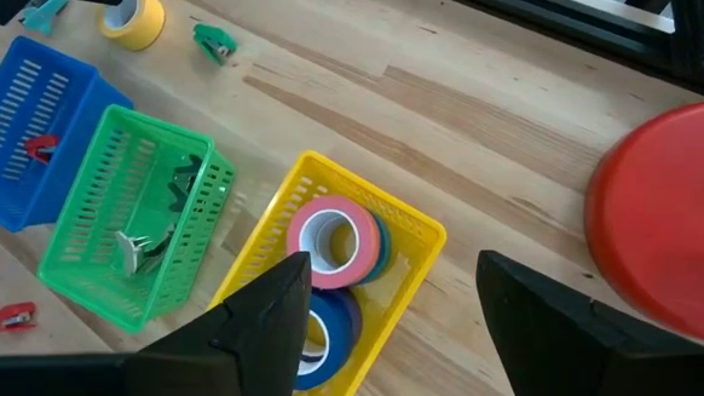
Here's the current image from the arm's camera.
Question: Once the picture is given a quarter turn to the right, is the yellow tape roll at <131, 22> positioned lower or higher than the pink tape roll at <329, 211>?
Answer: higher

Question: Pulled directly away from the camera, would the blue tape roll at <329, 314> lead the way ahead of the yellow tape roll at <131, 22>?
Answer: no

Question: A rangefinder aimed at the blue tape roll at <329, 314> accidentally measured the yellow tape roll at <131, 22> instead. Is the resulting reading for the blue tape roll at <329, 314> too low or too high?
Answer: too high

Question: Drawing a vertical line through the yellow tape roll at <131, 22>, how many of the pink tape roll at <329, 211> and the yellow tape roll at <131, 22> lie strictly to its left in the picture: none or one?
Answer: none

